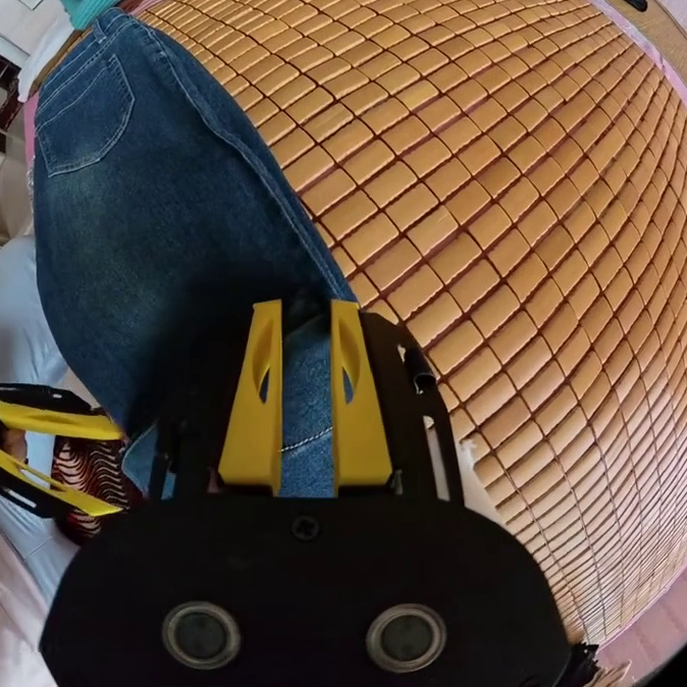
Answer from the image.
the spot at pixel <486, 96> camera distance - 149 millimetres.
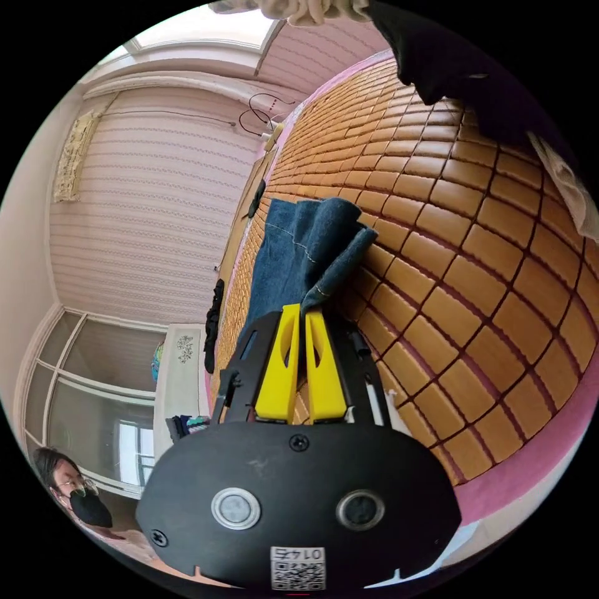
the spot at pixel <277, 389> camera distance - 66 millimetres.
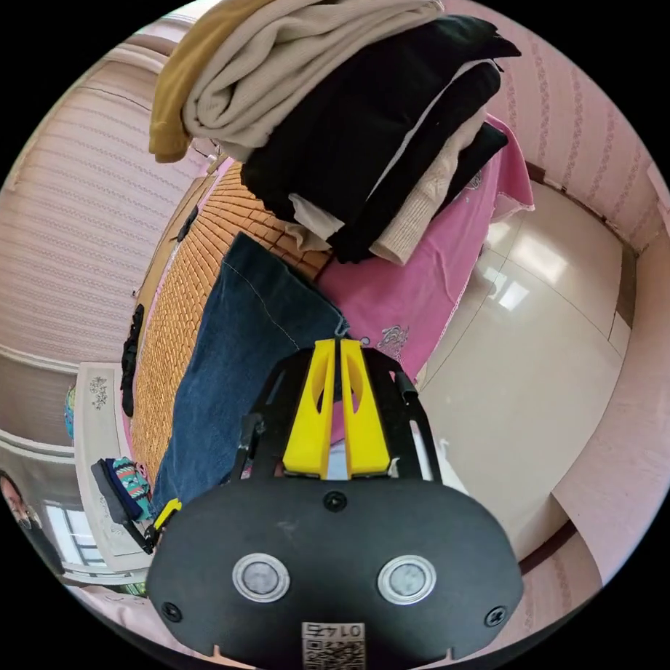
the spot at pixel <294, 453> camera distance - 60 millimetres.
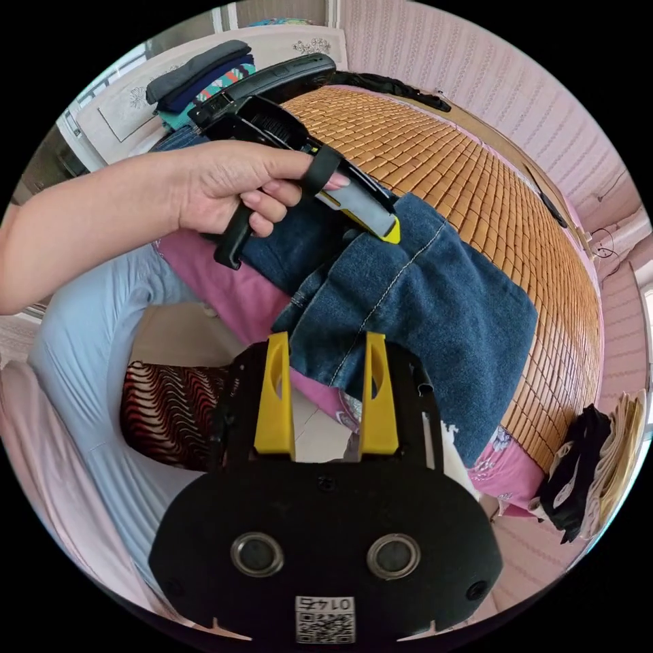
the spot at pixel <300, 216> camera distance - 179 millimetres.
